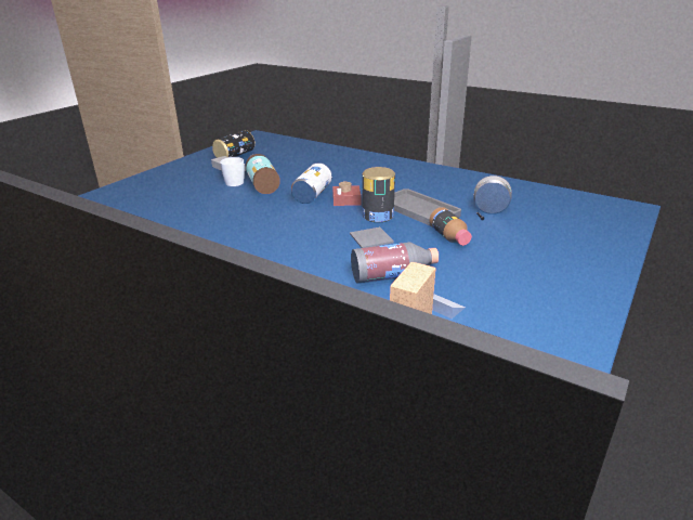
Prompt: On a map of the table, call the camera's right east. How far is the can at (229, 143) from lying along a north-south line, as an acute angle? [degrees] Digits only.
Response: 35

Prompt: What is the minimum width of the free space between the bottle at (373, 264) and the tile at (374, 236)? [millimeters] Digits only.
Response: 90

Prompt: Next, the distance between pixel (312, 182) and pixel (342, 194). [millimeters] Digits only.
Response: 79

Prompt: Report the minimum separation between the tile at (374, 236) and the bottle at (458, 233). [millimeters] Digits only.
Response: 99

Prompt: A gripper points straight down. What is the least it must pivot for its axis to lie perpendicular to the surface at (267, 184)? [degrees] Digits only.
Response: 90

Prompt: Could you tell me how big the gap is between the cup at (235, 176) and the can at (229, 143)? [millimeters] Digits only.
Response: 137

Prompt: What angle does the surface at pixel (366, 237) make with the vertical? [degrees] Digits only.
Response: 90

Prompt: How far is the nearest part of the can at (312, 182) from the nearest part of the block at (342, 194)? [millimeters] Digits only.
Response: 20

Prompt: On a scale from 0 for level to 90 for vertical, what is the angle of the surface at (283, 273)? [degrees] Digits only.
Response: 1

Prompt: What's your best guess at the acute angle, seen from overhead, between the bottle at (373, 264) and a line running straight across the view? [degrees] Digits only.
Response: 14

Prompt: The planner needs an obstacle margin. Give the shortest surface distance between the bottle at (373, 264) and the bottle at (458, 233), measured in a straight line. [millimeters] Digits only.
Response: 87

